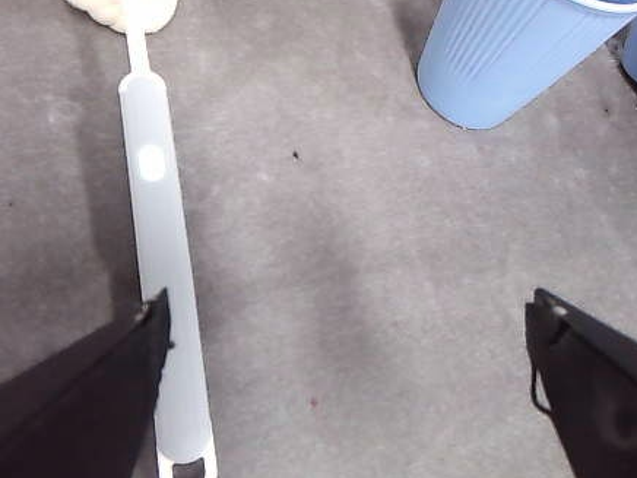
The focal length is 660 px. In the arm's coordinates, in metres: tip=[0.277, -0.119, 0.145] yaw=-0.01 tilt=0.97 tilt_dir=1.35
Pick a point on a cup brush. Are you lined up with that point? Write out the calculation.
Cup brush: pixel (151, 196)
Where the gripper would land if it went straight down: (245, 451)
Error right in the picture ≈ -0.047 m
Error up in the picture ≈ 0.085 m
Picture right, in the arm's axes = (cos(yaw), sin(yaw)) = (cos(-0.01), sin(-0.01)) = (1.000, -0.010)
Picture up, in the arm's axes = (-sin(yaw), cos(yaw)) = (0.010, 1.000)
Move = error right · picture right + error up · picture up = -0.047 · (1.000, -0.010) + 0.085 · (0.010, 1.000) = (-0.046, 0.085) m
New position = tip + move = (0.277, -0.119) + (-0.046, 0.085) = (0.231, -0.034) m
Length of the move = √((-0.046)² + 0.085²) = 0.097 m
Lined up (within 0.02 m)? 0.097 ≥ 0.02, so no
